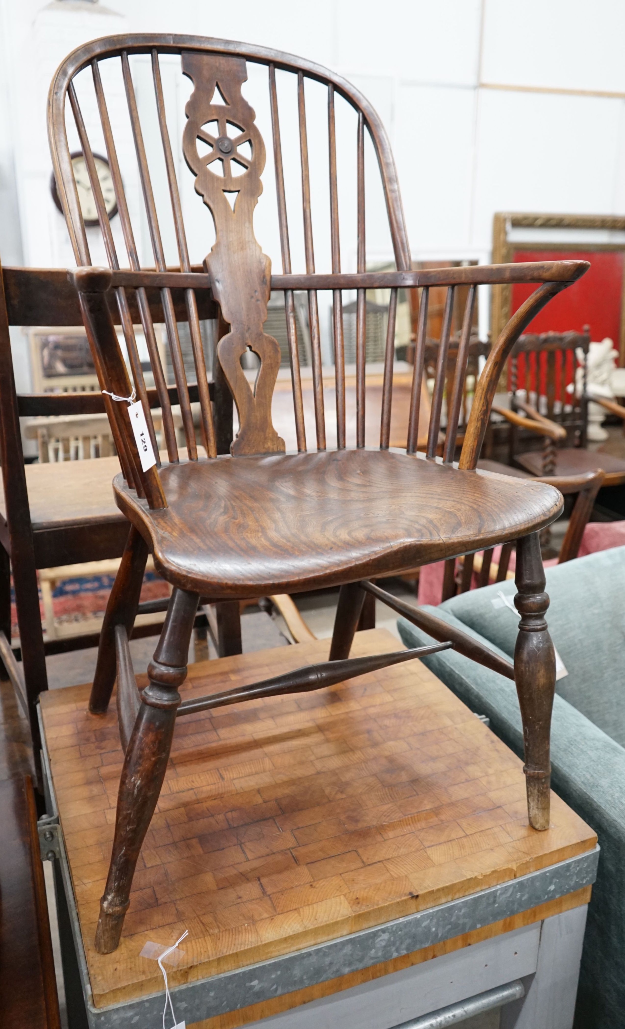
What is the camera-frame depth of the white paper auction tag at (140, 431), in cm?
76.7
